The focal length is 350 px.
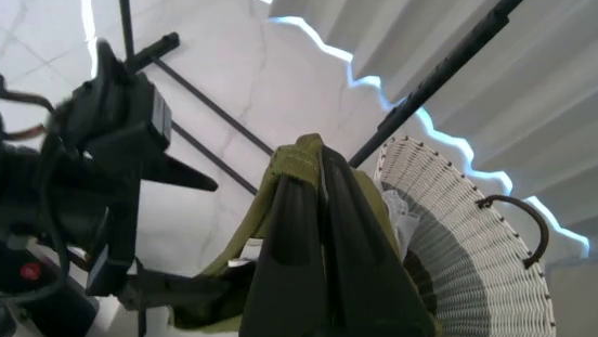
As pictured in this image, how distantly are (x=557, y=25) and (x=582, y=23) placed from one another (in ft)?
0.171

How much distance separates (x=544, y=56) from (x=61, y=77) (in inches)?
56.49

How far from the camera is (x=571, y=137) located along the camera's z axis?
1141mm

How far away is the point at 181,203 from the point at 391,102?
2.925 feet

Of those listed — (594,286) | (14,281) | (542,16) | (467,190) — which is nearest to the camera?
(14,281)

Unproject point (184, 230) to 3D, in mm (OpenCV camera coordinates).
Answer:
(-311, 168, 936)

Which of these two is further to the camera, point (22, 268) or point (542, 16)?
point (542, 16)

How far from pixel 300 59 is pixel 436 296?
3.129 ft

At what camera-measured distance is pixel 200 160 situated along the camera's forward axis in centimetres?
104.2

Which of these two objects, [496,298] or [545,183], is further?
[545,183]

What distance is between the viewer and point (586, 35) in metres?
0.961

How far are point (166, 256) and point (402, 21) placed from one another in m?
1.040

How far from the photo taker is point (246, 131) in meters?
1.136

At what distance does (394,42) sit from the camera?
1252mm

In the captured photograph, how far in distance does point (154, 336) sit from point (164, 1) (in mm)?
1136

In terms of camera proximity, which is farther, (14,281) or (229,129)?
(229,129)

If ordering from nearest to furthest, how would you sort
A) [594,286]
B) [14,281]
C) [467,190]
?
[14,281], [467,190], [594,286]

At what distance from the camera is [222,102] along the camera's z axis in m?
1.165

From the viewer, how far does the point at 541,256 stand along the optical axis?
2.136 ft

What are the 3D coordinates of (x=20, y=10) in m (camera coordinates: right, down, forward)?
(-0.887, -0.504, 1.055)

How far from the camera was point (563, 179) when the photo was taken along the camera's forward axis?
1237 mm

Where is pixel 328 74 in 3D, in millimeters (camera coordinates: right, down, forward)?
(116, -373, 1389)

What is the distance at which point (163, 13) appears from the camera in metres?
1.248
